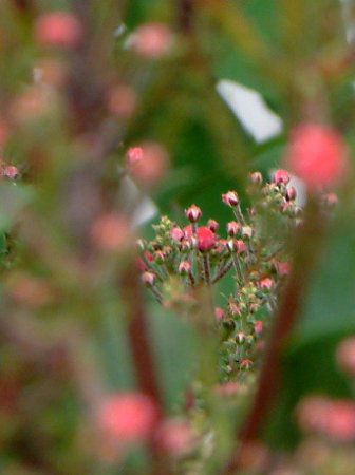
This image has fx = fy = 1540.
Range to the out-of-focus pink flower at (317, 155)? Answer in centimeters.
Roughly 23.1 cm from the viewpoint.
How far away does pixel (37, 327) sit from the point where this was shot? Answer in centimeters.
About 23.8 cm.
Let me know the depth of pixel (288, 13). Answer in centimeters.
The depth is 24.8 cm.
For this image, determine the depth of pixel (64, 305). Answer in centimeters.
Close to 23.8 cm.
